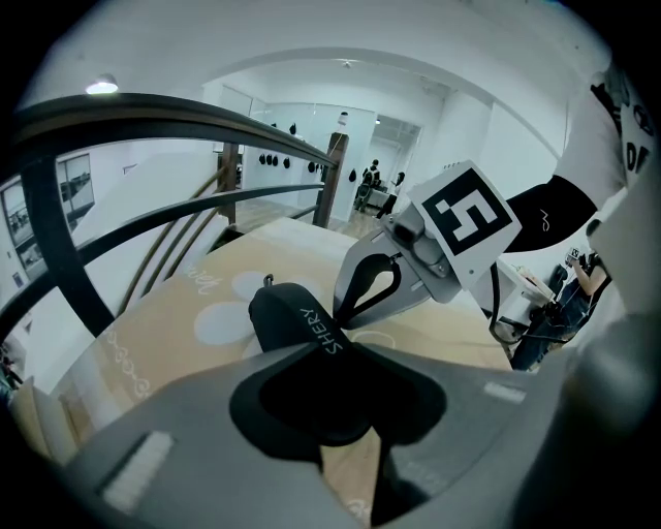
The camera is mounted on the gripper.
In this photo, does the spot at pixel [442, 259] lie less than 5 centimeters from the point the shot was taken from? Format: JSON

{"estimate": false}

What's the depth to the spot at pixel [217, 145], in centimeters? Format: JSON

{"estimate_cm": 203.9}

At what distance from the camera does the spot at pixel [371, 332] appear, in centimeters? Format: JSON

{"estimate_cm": 19.2}

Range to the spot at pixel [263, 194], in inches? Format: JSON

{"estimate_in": 21.6}

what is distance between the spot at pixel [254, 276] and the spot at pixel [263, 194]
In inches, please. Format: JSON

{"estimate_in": 18.2}

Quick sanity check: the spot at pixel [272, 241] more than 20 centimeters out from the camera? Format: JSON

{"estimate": true}

